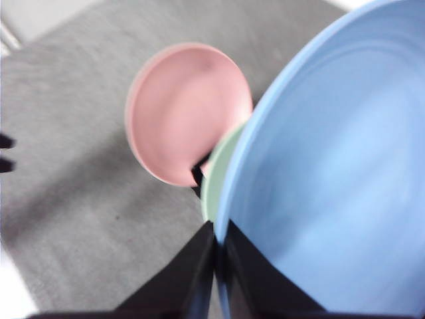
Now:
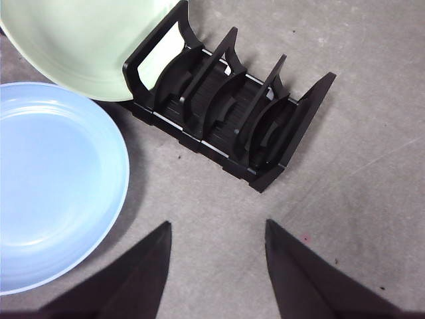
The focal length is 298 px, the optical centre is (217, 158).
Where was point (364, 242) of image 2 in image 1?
out of view
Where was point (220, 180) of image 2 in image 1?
out of view
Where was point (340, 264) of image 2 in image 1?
out of view
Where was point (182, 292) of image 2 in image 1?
out of view
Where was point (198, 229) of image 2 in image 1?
out of view
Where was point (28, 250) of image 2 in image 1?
out of view
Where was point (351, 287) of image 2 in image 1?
on the gripper
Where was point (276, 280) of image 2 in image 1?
on the gripper
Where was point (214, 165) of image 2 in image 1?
out of view
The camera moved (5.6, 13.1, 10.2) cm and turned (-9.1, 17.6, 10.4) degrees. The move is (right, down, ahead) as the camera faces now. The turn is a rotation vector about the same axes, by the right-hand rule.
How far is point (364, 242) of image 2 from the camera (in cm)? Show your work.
In image 1: out of view, so can't triangulate
Estimated depth ≈ 32.0 cm
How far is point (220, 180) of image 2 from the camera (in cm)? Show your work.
In image 1: out of view, so can't triangulate
Estimated depth ≈ 32.5 cm
